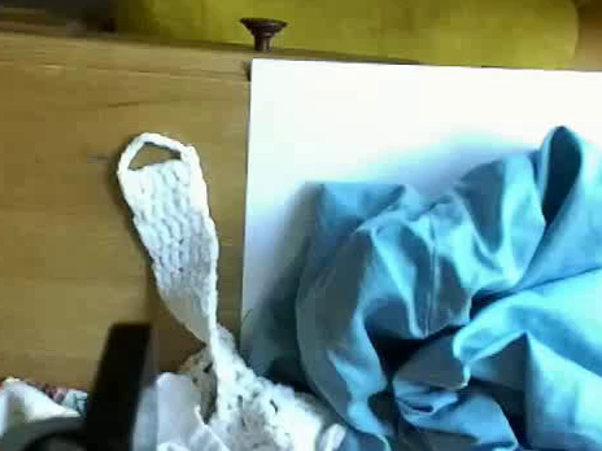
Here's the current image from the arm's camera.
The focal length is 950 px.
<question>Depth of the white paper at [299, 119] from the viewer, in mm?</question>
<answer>550mm</answer>
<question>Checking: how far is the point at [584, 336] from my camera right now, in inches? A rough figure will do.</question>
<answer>20in</answer>
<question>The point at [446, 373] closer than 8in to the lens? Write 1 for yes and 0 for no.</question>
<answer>0</answer>
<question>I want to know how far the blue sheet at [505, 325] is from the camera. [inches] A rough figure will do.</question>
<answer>20in</answer>
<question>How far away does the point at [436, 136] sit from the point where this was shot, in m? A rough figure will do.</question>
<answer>0.56m</answer>
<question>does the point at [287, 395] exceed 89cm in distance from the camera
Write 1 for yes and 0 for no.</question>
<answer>0</answer>
